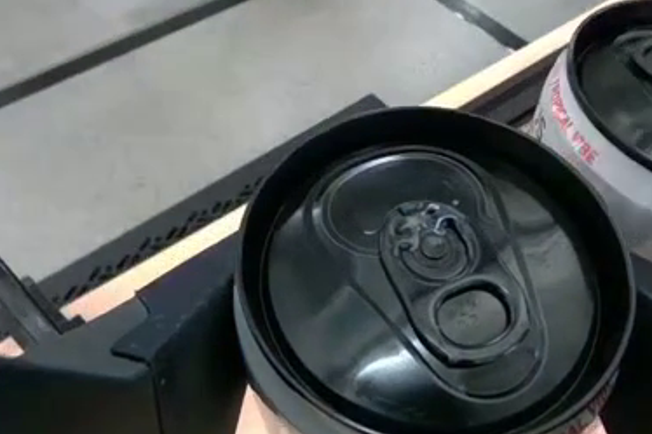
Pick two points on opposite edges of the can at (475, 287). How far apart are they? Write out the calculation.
Real span ≈ 5.5 cm
Edges: (236, 287), (633, 287)
Span in the image = 633 − 236 = 397 px
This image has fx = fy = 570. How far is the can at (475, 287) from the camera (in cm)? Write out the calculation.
Depth = focal length × real span / span in the image = 570 × 5.5 / 397 = 7.9 cm
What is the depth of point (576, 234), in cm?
8.6
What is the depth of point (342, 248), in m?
0.083
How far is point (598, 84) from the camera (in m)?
0.107
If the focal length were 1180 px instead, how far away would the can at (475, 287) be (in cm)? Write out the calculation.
Depth = focal length × real span / span in the image = 1180 × 5.5 / 397 = 16.3 cm
